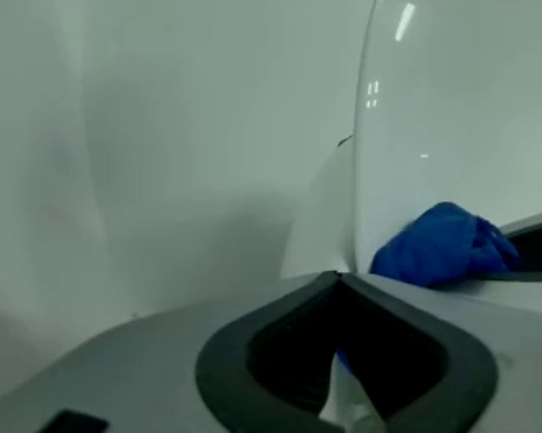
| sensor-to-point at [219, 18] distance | 32cm |
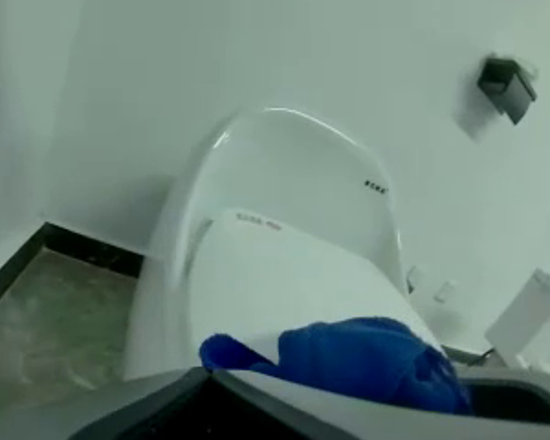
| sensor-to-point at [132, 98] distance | 57cm |
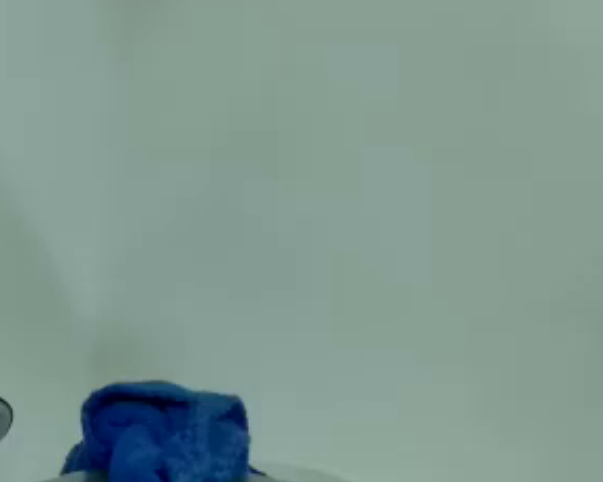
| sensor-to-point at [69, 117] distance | 60cm |
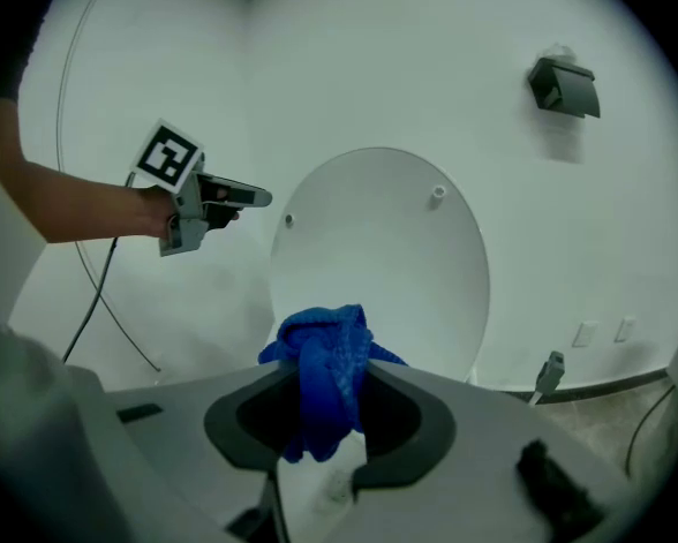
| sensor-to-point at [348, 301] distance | 31cm |
